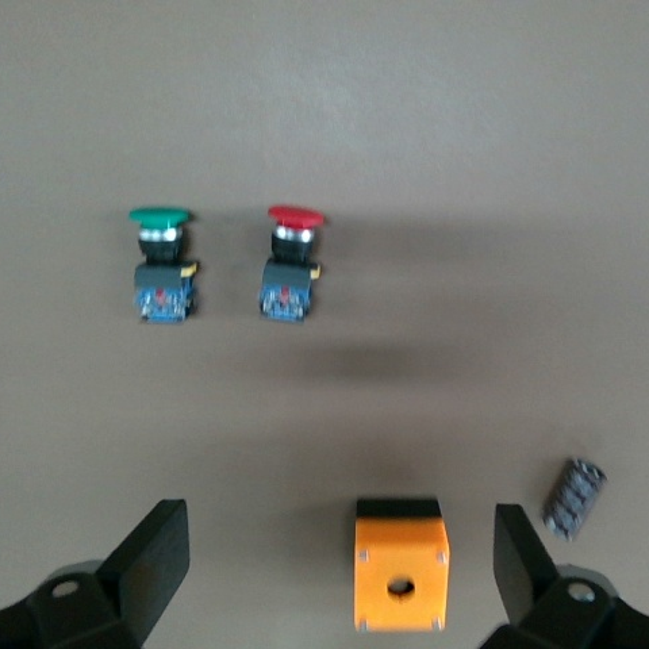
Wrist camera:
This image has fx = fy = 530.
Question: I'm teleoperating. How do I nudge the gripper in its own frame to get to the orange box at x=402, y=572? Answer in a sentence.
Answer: The TCP reaches the orange box at x=402, y=572 after a tool-frame translation of 1.2 inches to the right, 6.1 inches down and 8.6 inches forward.

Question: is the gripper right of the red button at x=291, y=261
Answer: Yes.

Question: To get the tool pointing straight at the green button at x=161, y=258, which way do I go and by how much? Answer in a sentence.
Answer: To center the green button at x=161, y=258 on the tool axis, the gripper moves 5.4 inches to the left and 3.3 inches up.

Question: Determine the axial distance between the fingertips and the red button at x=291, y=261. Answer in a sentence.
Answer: The red button at x=291, y=261 lies ahead of the gripper tips, along the gripper axis, by 8.4 inches.

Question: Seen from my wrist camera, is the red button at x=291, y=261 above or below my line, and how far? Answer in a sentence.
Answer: In the eye-in-hand camera, the up/down gap between the gripper's aim and the red button at x=291, y=261 is 3.2 inches up.

